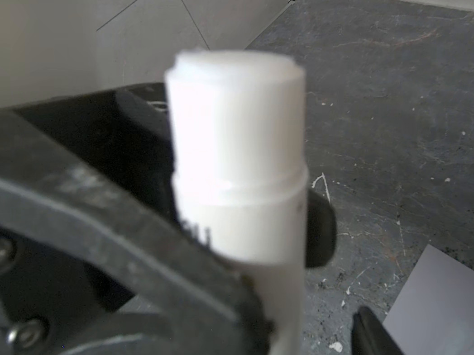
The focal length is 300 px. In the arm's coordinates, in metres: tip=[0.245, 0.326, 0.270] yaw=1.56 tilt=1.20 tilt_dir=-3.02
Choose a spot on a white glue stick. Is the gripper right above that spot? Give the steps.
White glue stick: at (235, 93)
Where the gripper would land: (277, 319)
Gap right in the picture ≈ 0.019 m (measured parallel to the ground, though from here the point appears left of the landing spot)
Gap up in the picture ≈ 0.010 m
Picture right, in the arm's axes = (cos(yaw), sin(yaw)) = (cos(1.56), sin(1.56)) = (0.011, 1.000)
Picture up, in the arm's axes = (-sin(yaw), cos(yaw)) = (-1.000, 0.011)
Move = gap right · picture right + gap up · picture up = 0.019 · (0.011, 1.000) + 0.010 · (-1.000, 0.011) = (-0.010, 0.019) m
Goal = tip + move = (0.245, 0.326) + (-0.010, 0.019) = (0.235, 0.345) m
Distance to move = √((-0.010)² + 0.019²) = 0.021 m
Lined up (within 0.02 m)? 0.021 ≥ 0.02, so no
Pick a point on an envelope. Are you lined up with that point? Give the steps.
Envelope: at (467, 332)
Where the gripper would land: (277, 319)
Gap right in the picture ≈ 0.098 m
Gap up in the picture ≈ 0.035 m (measured parallel to the ground, though from here the point appears below the landing spot)
Picture right, in the arm's axes = (cos(yaw), sin(yaw)) = (cos(1.56), sin(1.56)) = (0.011, 1.000)
Picture up, in the arm's axes = (-sin(yaw), cos(yaw)) = (-1.000, 0.011)
Move = gap right · picture right + gap up · picture up = 0.098 · (0.011, 1.000) + 0.035 · (-1.000, 0.011) = (-0.034, 0.098) m
Goal = tip + move = (0.245, 0.326) + (-0.034, 0.098) = (0.211, 0.424) m
Distance to move = √((-0.034)² + 0.098²) = 0.104 m
Lined up (within 0.02 m)? 0.104 ≥ 0.02, so no
